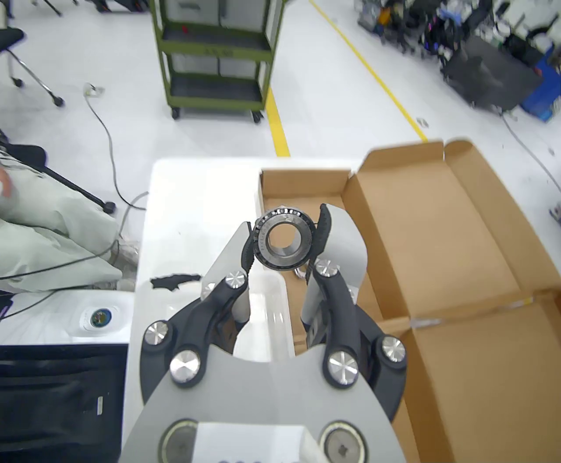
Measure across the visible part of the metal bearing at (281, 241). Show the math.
Actual size: about 3.6 cm
Endpoints: (276, 270), (289, 207)
Apparent size = sqrt((289 - 276)^2 + (270 - 207)^2) = 64 px
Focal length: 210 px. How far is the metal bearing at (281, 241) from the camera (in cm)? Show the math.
Depth = focal length * actual size / apparent size = 210 * 3.6 / 64 = 11.8 cm
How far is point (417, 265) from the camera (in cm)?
35.7
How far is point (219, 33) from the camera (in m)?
1.204
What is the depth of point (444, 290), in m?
0.334
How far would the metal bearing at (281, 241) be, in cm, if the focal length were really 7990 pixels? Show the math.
Depth = focal length * actual size / apparent size = 7990 * 3.6 / 64 = 449.4 cm
